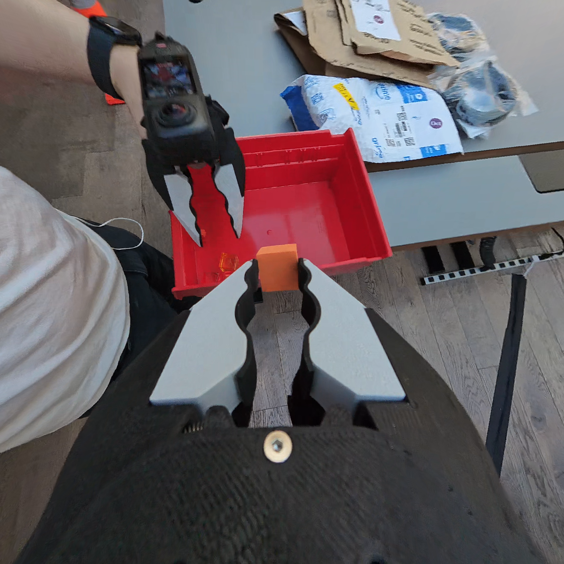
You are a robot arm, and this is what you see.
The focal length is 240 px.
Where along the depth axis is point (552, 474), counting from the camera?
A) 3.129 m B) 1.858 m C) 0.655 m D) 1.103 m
D
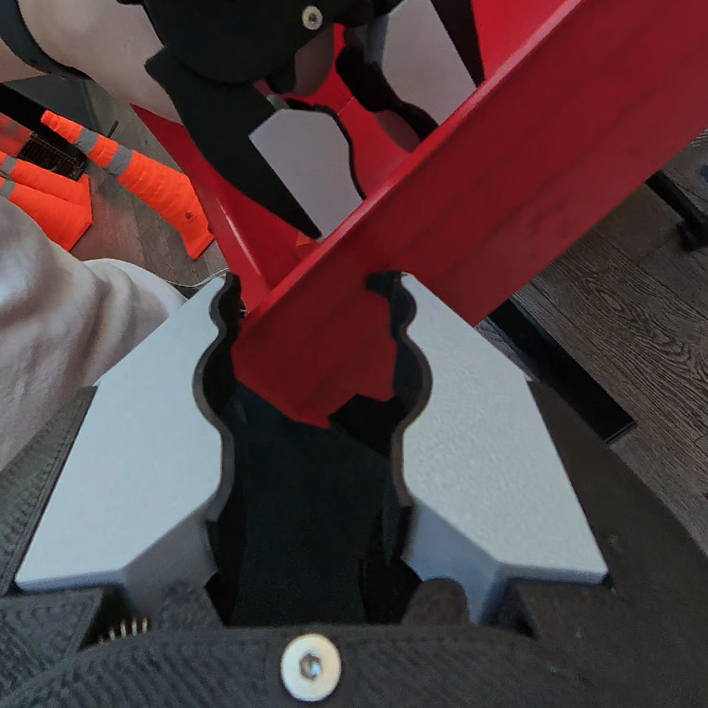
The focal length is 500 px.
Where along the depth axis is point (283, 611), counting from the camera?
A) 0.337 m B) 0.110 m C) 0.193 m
A
